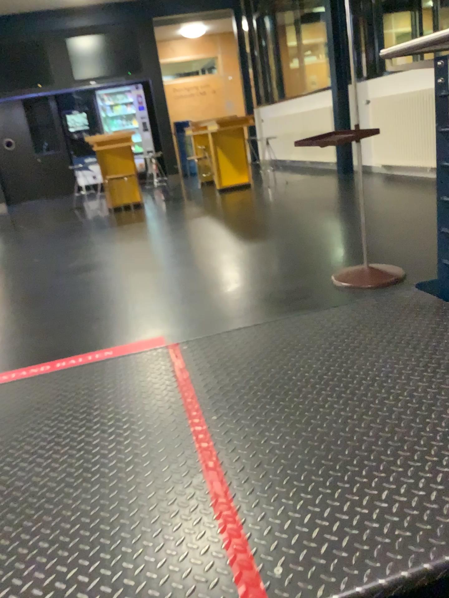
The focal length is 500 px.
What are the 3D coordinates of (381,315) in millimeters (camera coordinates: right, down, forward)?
(629, 91, 1996)

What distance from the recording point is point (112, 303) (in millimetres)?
2670

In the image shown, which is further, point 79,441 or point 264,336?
point 264,336

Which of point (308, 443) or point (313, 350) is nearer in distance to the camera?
point (308, 443)

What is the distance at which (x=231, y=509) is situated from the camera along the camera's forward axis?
1.11 m

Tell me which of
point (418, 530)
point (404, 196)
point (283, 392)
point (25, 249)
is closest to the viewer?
point (418, 530)

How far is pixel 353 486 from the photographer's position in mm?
1118

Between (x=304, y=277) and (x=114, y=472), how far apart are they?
5.20 feet

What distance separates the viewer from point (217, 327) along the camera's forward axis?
7.03 ft

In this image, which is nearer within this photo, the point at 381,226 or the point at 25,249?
the point at 381,226

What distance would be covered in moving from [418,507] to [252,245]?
256 cm

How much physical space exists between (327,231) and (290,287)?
1185mm

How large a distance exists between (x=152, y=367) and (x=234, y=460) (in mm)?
676

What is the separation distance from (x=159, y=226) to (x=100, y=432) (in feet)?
11.1

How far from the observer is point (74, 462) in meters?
1.36

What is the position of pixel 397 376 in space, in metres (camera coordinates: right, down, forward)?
(0.53, 0.26, 1.53)

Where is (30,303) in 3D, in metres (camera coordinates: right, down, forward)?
(-1.12, 0.07, 2.91)

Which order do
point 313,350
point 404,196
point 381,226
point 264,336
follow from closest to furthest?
point 313,350
point 264,336
point 381,226
point 404,196

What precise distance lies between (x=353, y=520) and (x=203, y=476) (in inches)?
14.9

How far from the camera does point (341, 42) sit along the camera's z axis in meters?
2.20

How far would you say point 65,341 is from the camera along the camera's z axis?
2256 mm

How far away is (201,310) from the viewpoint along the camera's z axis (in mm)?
2369

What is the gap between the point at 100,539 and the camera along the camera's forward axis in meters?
1.08
